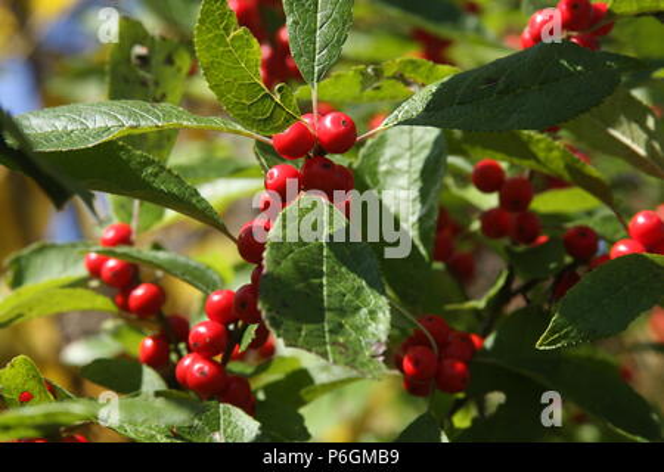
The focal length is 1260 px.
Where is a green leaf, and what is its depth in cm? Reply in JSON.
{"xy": [517, 92], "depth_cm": 23.3}
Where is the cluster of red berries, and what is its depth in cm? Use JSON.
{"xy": [436, 357], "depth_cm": 26.7}
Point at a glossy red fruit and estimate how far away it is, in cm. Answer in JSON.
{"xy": [294, 142], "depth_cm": 22.9}
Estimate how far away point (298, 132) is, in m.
0.229
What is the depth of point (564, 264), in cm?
29.6
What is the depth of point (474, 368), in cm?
29.2
